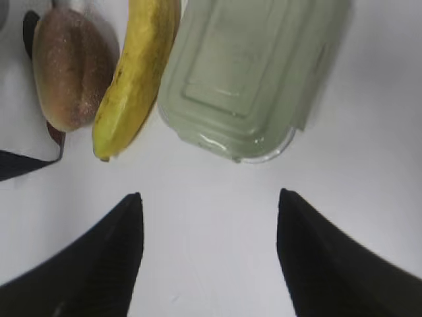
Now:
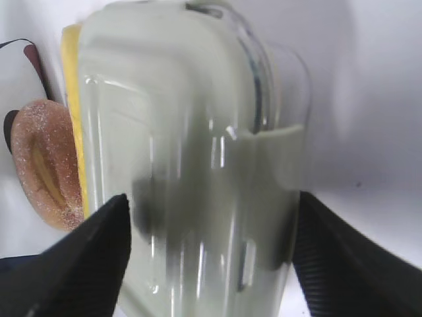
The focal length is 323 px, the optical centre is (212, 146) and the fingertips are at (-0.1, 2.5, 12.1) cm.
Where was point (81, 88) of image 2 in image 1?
out of view
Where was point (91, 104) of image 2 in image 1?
out of view
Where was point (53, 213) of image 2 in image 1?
[68, 98]
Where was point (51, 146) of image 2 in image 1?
[86, 41]
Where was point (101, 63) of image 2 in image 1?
out of view
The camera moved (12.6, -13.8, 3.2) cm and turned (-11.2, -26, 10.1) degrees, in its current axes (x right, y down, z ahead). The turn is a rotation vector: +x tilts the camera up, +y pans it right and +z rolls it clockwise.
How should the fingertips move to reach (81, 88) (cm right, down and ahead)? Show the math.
Match in image 1: out of view, so can't triangulate
Depth by eye: about 13.6 cm
Right of the camera = (x - centre x) * depth / focal length = (81 - 212) * 13.6 / 323 = -5.5 cm
Down from the camera = (y - centre y) * depth / focal length = (88 - 146) * 13.6 / 323 = -2.4 cm
Offset = (right, down, depth) - fingertips = (-5.5, -2.4, 13.6) - (-0.1, 2.5, 12.1) = (-5.4, -4.9, 1.5) cm
Would closing now pinch that exact spot? no
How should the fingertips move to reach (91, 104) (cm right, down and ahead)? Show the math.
Match in image 1: out of view, so can't triangulate
Depth by eye: about 13.3 cm
Right of the camera = (x - centre x) * depth / focal length = (91 - 212) * 13.3 / 323 = -5.0 cm
Down from the camera = (y - centre y) * depth / focal length = (104 - 146) * 13.3 / 323 = -1.7 cm
Offset = (right, down, depth) - fingertips = (-5.0, -1.7, 13.3) - (-0.1, 2.5, 12.1) = (-4.9, -4.2, 1.2) cm
Would closing now pinch that exact spot? no
